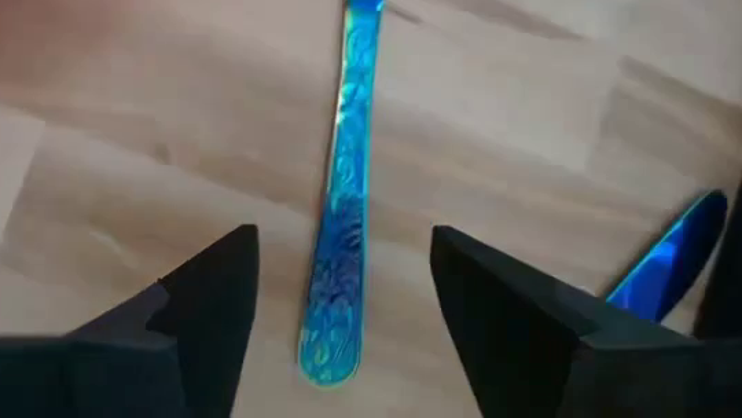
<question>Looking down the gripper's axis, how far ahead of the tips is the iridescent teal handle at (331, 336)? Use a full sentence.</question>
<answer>Ignoring sideways offset, the iridescent teal handle at (331, 336) is ahead of the fingertips along the tool axis by 0.6 inches.</answer>
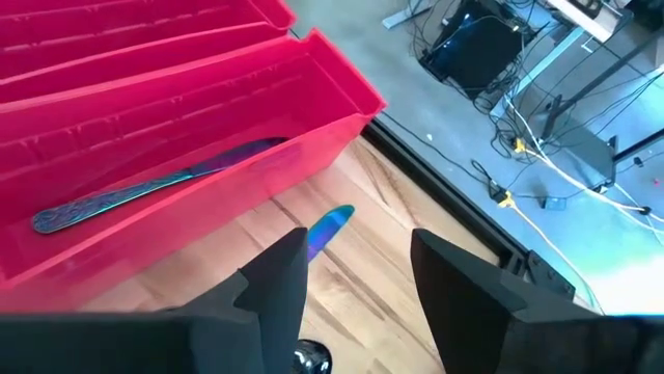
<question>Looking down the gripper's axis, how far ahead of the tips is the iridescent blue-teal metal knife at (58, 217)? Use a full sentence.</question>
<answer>Ignoring sideways offset, the iridescent blue-teal metal knife at (58, 217) is ahead of the fingertips along the tool axis by 5.2 inches.</answer>
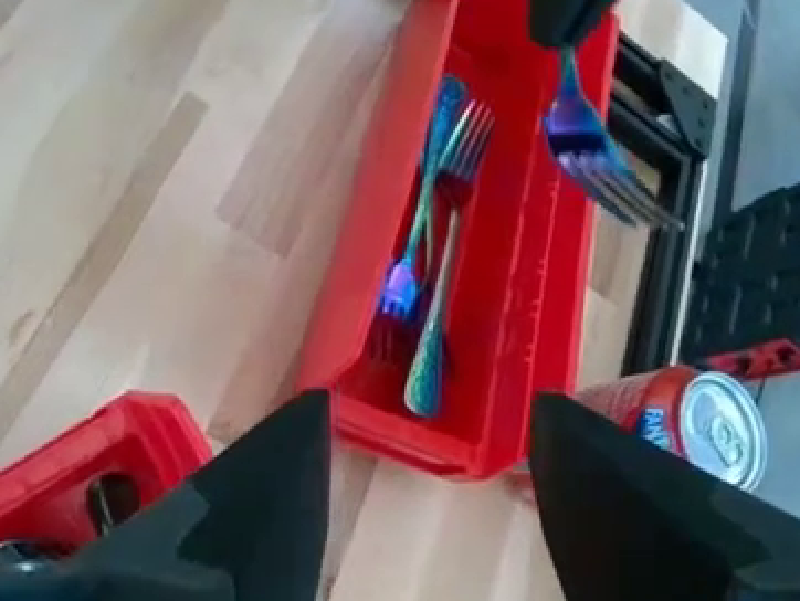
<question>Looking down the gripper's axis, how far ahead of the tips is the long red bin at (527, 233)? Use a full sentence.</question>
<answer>Ignoring sideways offset, the long red bin at (527, 233) is ahead of the fingertips along the tool axis by 11.0 inches.</answer>
